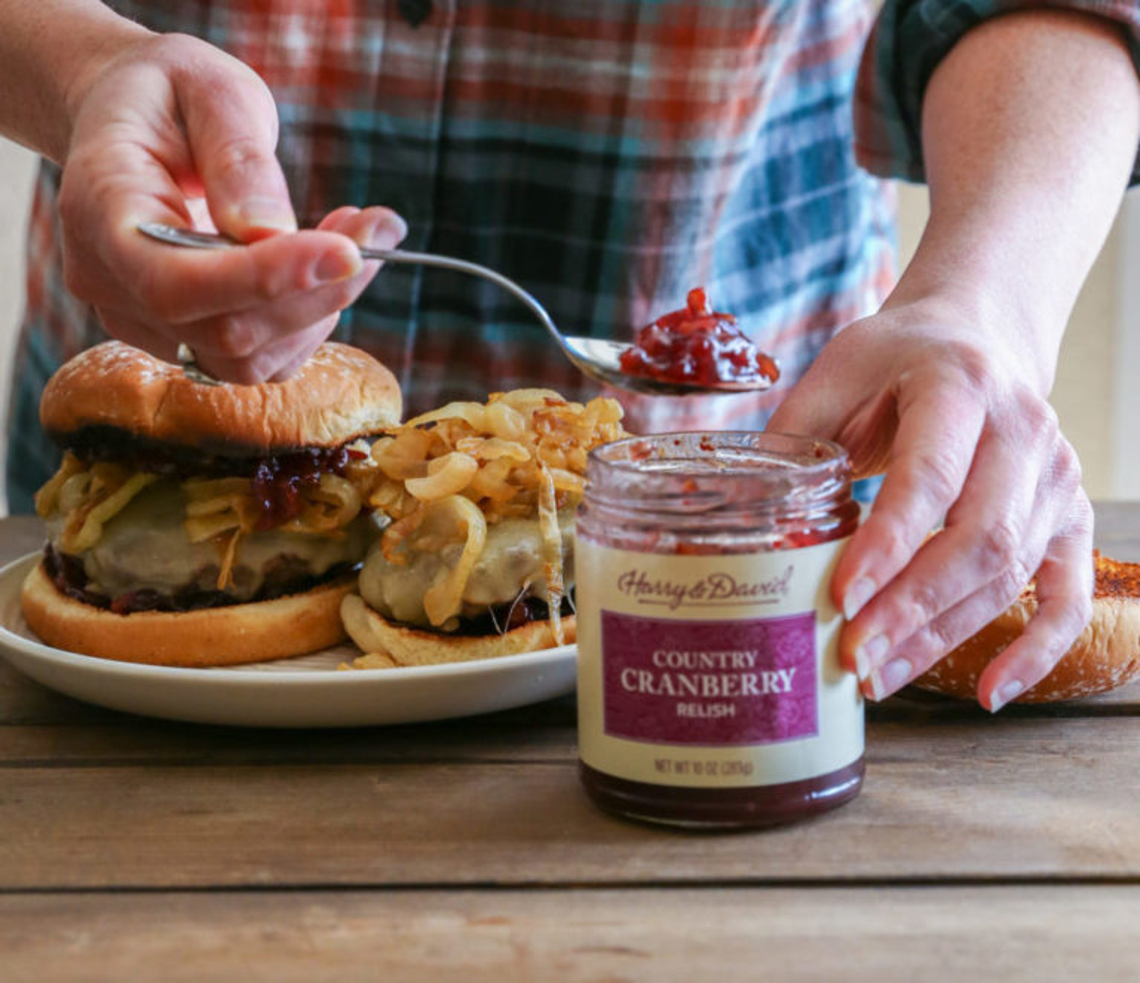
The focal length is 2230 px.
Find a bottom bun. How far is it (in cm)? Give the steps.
Location: (189, 625)
Opposite edges: (28, 625), (343, 628)
Size in pixels = √((343 − 28)² + (628 − 625)²) = 315 px
True size ≈ 9.1 cm
Depth = focal length × true size / size in pixels = 2230 × 9.1 / 315 = 64.4 cm
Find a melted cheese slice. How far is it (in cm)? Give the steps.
Location: (198, 565)
Opposite edges: (52, 544), (364, 553)
Size in pixels = √((364 − 52)² + (553 − 544)²) = 312 px
True size ≈ 9.3 cm
Depth = focal length × true size / size in pixels = 2230 × 9.3 / 312 = 66.5 cm
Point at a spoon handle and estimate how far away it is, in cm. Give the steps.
Location: (370, 254)
Opposite edges: (141, 224), (548, 314)
Size in pixels = √((548 − 141)² + (314 − 224)²) = 417 px
True size ≈ 10.1 cm
Depth = focal length × true size / size in pixels = 2230 × 10.1 / 417 = 54.0 cm
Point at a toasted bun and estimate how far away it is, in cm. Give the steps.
Location: (221, 410)
Opposite edges: (40, 401), (400, 404)
Size in pixels = √((400 − 40)² + (404 − 401)²) = 360 px
True size ≈ 10.6 cm
Depth = focal length × true size / size in pixels = 2230 × 10.6 / 360 = 65.7 cm
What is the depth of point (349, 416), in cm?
67.4
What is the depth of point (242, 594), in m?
0.66
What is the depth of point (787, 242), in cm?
86.5
